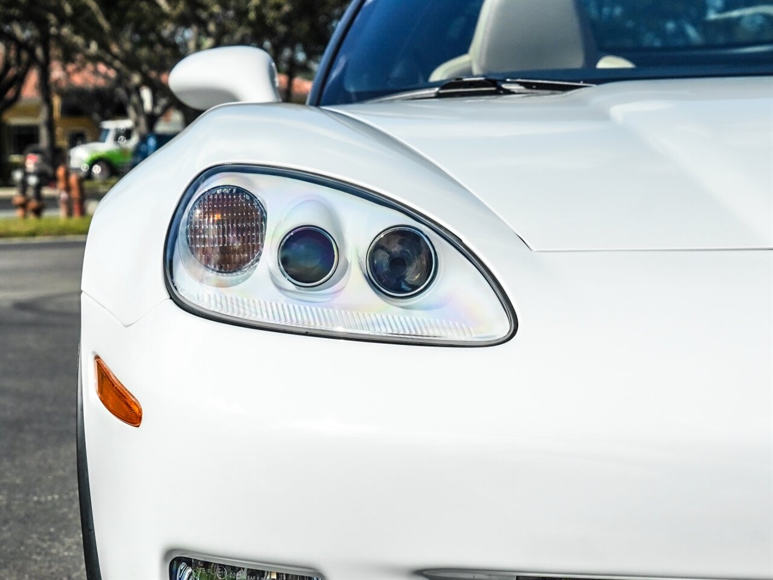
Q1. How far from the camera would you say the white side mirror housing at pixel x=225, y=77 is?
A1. approximately 290.7 cm

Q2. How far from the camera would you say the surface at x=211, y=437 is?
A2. approximately 187.3 cm

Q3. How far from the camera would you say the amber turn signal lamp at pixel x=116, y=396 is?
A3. approximately 199.2 cm

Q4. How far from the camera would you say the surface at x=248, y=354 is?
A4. approximately 189.7 cm

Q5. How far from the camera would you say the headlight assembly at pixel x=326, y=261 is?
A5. approximately 200.0 cm

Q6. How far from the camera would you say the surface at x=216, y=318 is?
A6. approximately 193.8 cm

